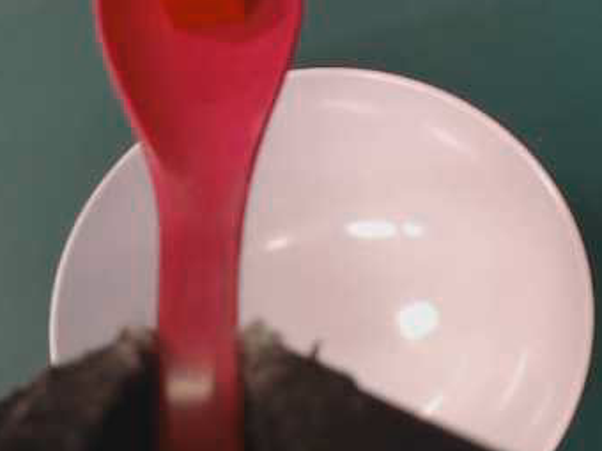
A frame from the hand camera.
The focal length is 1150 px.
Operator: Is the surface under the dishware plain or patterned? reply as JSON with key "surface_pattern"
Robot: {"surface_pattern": "plain"}
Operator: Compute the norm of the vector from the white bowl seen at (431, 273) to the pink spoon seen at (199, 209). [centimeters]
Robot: roughly 21.5 centimeters
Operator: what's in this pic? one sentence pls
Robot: A pinkish-red spoon held by a dark gripper over a pale, shiny bowl on a dark green surface, with something orange-red at the top edge in the spoon.
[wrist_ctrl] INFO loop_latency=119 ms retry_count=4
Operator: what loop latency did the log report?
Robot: 119 ms
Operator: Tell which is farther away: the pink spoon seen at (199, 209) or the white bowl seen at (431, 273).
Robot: the white bowl
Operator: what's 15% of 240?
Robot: 15% of 240 is 36.
